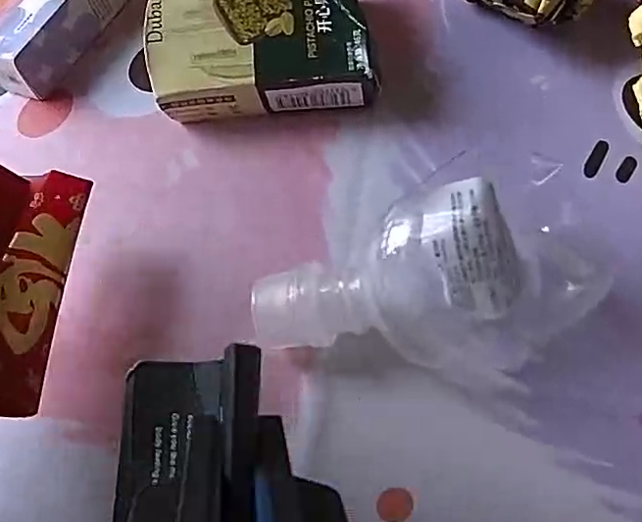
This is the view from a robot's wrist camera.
Tell me the distance from the viewpoint to the spot at (506,308). Tell me briefly. -> 20.8 cm, roughly.
What's the depth to the spot at (25,144)? Tell me briefly. -> 27.6 cm or so.
For this image, determine the depth of the spot at (114,437). Answer in a sentence. -> It's roughly 20.6 cm from the lens.
How far back from the lens is the spot at (370,415)? Tell me briefly. -> Approximately 20.2 cm.
How far does the spot at (555,405) lie from the point of view of this shot? Tell me briefly. -> About 19.6 cm.
the depth at the spot at (296,216)? Tell me briefly. -> Somewhere near 23.9 cm.
How far is the spot at (370,415) located from the spot at (100,149)? Tell me briefly. -> Estimated: 17.4 cm.
